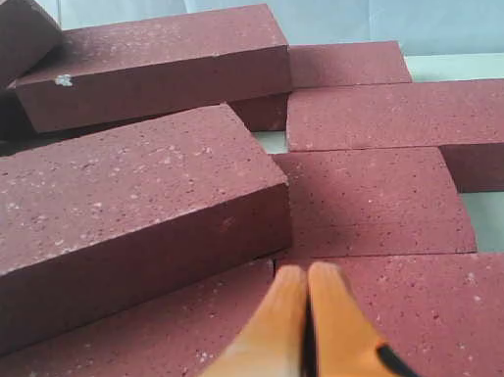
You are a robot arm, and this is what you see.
Measured from the fingertips, the slanted brick is 16.8 centimeters away.
